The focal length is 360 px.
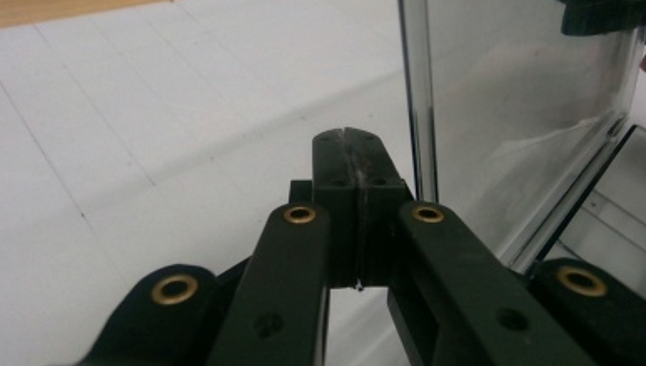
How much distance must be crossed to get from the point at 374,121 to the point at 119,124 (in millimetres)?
143

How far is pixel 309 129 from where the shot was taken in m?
0.210

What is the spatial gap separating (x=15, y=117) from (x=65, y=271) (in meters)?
0.093

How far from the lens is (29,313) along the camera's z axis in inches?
4.86

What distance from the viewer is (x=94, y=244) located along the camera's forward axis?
0.143 m

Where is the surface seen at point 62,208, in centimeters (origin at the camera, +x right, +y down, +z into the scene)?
(-10.9, 1.0, 15.0)

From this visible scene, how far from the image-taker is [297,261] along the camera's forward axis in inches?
2.52

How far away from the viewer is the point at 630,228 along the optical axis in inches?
8.06

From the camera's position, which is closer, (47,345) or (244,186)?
(47,345)

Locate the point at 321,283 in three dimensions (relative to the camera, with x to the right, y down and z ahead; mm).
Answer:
(0, 16, 59)

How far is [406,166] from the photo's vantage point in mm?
205

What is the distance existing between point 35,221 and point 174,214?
0.052 metres

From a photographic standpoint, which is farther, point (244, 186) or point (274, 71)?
point (274, 71)

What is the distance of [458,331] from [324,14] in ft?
0.985

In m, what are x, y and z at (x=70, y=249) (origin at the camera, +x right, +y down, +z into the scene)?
(-0.098, 0.026, 0.140)

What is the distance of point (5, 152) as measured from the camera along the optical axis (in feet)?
0.531

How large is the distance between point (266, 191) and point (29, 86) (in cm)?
14.0

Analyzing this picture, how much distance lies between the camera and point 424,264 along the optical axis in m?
0.065

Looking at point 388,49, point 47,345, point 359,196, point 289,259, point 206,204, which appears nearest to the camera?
point 289,259

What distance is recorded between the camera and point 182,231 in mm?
154

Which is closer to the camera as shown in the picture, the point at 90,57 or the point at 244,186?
the point at 244,186

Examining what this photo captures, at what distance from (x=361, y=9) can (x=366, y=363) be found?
0.293m

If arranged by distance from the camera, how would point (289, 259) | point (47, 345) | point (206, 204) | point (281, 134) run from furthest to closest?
point (281, 134) > point (206, 204) > point (47, 345) > point (289, 259)
